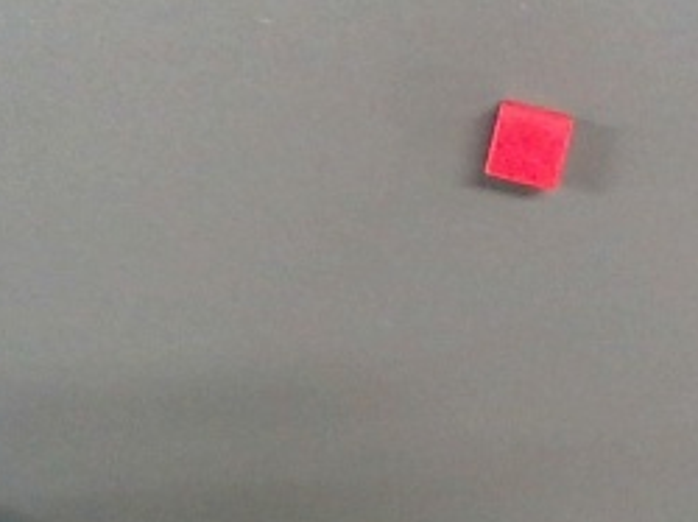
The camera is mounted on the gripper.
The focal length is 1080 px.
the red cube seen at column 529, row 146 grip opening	4.0 centimeters
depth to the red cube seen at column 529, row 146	53.6 centimeters
